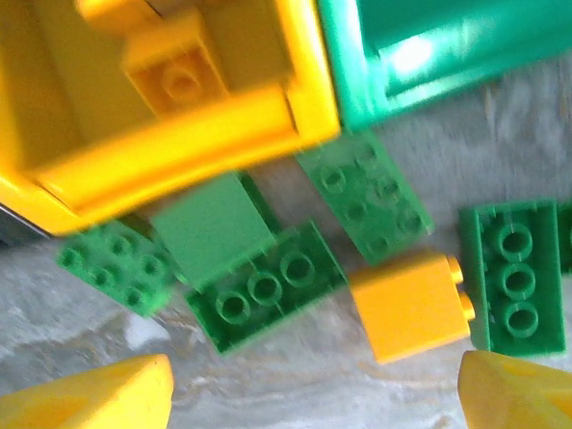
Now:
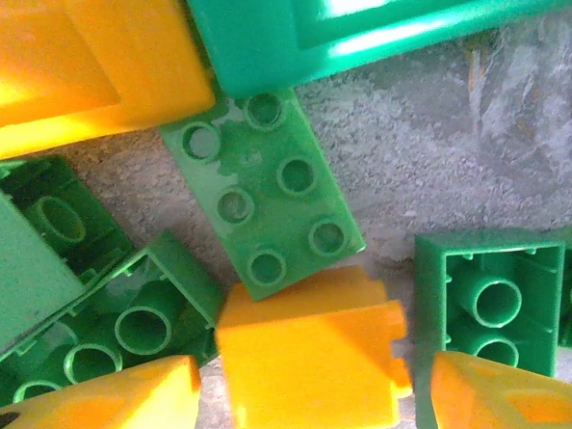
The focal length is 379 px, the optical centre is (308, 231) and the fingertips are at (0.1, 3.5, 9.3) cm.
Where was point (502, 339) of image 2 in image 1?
[523, 269]
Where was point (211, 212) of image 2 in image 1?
[337, 211]
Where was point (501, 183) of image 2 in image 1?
[515, 170]
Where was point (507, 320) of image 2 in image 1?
[525, 256]
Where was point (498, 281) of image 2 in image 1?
[515, 230]
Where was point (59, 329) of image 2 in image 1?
[250, 265]
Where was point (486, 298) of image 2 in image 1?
[510, 243]
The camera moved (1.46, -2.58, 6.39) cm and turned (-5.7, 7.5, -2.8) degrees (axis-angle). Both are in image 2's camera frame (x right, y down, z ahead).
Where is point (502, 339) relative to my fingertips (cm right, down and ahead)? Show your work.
In image 1: (523, 269)
Lens distortion: small
With the camera's turn undone = (523, 269) rotated by (5.7, -7.5, 2.8) degrees = (460, 239)
Disparity in y = 239 - 339 = -100 px
Pixels from centre = 239 - 231 = 8 px
Depth = (focal length · move down - pixels from centre · move ahead) / disparity = (379 · (-2.58) - 8 · 6.39) / (-100) = (-977.82 - 51.12) / (-100) = -1028.94 / (-100) = 10.3 cm
Right of the camera = (x - centre x) · depth / focal length = (502 - 308) · 10.3 / 379 = 5.3 cm
Down from the camera = (y - centre y) · depth / focal length = (339 - 231) · 10.3 / 379 = 2.9 cm
From the fingertips = (right, down, depth) - fingertips = (5.3, 2.9, 10.3) - (0.1, 3.5, 9.3) = (5.2, -0.6, 1.0) cm
Between the fingers? no
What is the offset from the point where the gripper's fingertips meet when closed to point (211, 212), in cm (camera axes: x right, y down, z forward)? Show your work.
In image 1: (337, 211)
Lens distortion: small
With the camera's turn undone = (337, 211) rotated by (5.7, -7.5, 2.8) degrees = (289, 173)
Disparity in x = 289 - 211 = 78 px
Pixels from centre = 289 - 308 = -19 px
Depth = (focal length · move right - pixels from centre · move ahead) / disparity = (379 · 1.46 - (-19) · 6.39) / 78 = (553.34 - (-121.41)) / 78 = 674.75 / 78 = 8.7 cm
Right of the camera = (x - centre x) · depth / focal length = (211 - 308) · 8.7 / 379 = -2.2 cm
Down from the camera = (y - centre y) · depth / focal length = (212 - 231) · 8.7 / 379 = -0.4 cm
From the fingertips = (right, down, depth) - fingertips = (-2.2, -0.4, 8.7) - (0.1, 3.5, 9.3) = (-2.3, -3.9, -0.6) cm
Between the fingers? no
